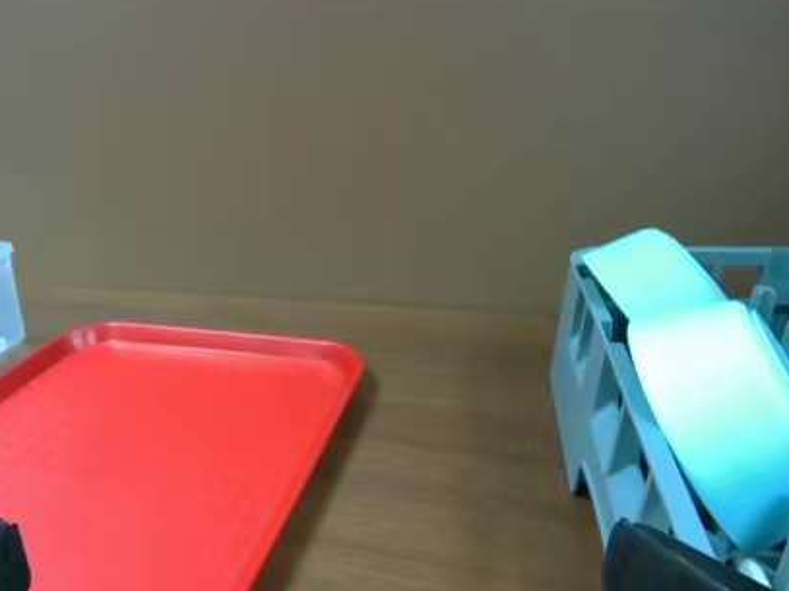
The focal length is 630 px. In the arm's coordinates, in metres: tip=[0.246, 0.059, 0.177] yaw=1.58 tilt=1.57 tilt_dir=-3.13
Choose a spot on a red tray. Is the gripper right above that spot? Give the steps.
Red tray: at (138, 444)
Spot straight below the gripper: below the picture
Gap right in the picture ≈ -0.141 m
Gap up in the picture ≈ 0.301 m
Picture right, in the arm's axes = (cos(yaw), sin(yaw)) = (cos(1.58), sin(1.58)) = (-0.009, 1.000)
Picture up, in the arm's axes = (-sin(yaw), cos(yaw)) = (-1.000, -0.009)
Move = gap right · picture right + gap up · picture up = -0.141 · (-0.009, 1.000) + 0.301 · (-1.000, -0.009) = (-0.300, -0.144) m
New position = tip + move = (0.246, 0.059) + (-0.300, -0.144) = (-0.054, -0.085) m
Distance to move = √((-0.300)² + (-0.144)²) = 0.333 m
Lined up (within 0.02 m)? 0.333 ≥ 0.02, so no
